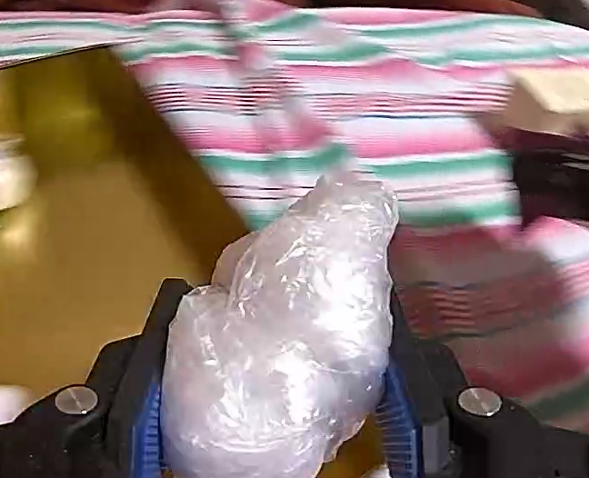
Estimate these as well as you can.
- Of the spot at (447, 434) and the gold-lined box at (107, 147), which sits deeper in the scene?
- The gold-lined box at (107, 147) is the farther one.
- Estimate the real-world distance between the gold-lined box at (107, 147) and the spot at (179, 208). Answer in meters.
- Approximately 0.070 meters.
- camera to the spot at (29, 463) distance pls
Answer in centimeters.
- Roughly 6.8 centimeters.
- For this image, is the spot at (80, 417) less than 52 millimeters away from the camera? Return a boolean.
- false
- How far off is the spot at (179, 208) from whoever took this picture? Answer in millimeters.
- Approximately 296 millimeters.
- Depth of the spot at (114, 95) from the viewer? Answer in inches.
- 12.8 inches.
